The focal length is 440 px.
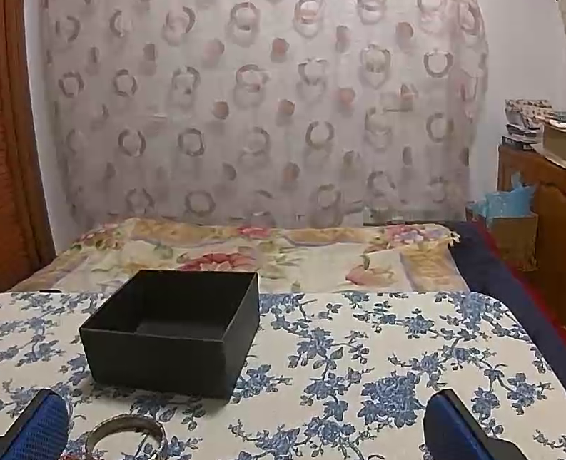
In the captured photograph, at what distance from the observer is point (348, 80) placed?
6.891 feet

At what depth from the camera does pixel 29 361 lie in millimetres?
377

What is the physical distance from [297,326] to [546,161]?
5.726 ft

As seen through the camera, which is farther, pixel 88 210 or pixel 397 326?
pixel 88 210

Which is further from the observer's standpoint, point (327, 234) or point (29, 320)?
point (327, 234)

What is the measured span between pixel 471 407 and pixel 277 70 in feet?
6.659

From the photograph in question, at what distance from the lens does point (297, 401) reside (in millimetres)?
328

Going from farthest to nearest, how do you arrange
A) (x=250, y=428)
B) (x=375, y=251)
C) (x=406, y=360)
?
1. (x=375, y=251)
2. (x=406, y=360)
3. (x=250, y=428)

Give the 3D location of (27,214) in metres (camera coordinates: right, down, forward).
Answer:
(-0.879, -0.072, 1.343)

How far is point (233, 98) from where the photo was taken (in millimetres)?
2143

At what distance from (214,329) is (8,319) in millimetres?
274

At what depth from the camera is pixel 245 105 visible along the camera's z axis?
215.4 cm

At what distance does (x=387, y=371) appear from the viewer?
0.359m

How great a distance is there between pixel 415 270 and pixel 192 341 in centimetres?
101.8

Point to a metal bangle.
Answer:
(127, 438)

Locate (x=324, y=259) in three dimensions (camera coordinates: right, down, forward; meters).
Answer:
(0.127, 0.088, 1.343)

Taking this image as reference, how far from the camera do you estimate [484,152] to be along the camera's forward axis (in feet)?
7.116

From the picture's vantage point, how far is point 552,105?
204.3 cm
